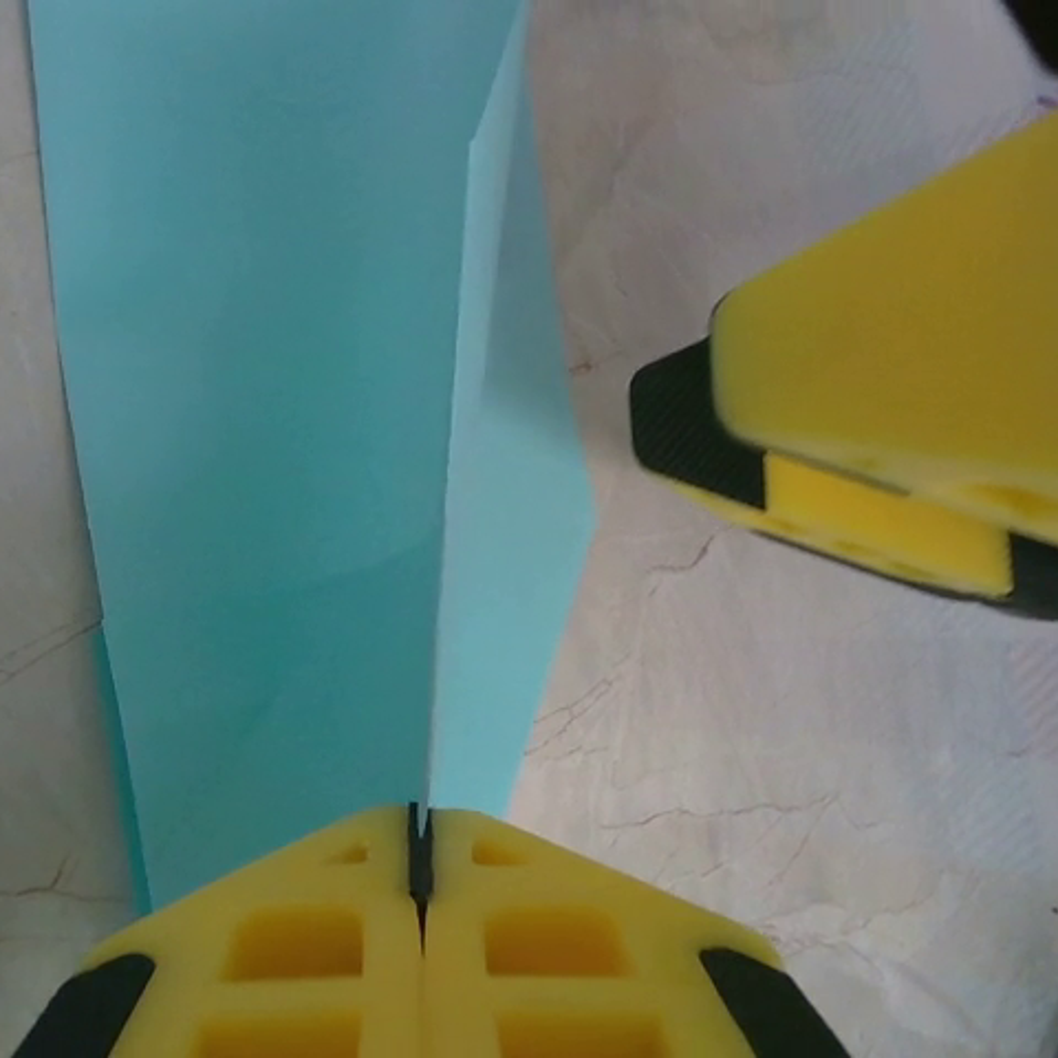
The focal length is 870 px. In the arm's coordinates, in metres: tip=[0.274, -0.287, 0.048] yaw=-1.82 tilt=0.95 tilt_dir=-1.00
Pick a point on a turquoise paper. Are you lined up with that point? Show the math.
Turquoise paper: at (298, 219)
Spot straight below the gripper: (259, 827)
Error right in the image: about 0.002 m
Error up in the image: about 0.087 m
Image right, in the arm's axes = (cos(yaw), sin(yaw)) = (cos(-1.82), sin(-1.82)) = (-0.247, -0.969)
Image up, in the arm's axes = (-sin(yaw), cos(yaw)) = (0.969, -0.247)
Move = error right * image right + error up * image up = 0.002 * (-0.247, -0.969) + 0.087 * (0.969, -0.247) = (0.084, -0.023) m
Goal = tip + move = (0.274, -0.287) + (0.084, -0.023) = (0.358, -0.310) m
Distance to move = sqrt(0.084^2 + (-0.023)^2) = 0.087 m
Lined up (within 0.02 m)? 0.087 >= 0.02, so no
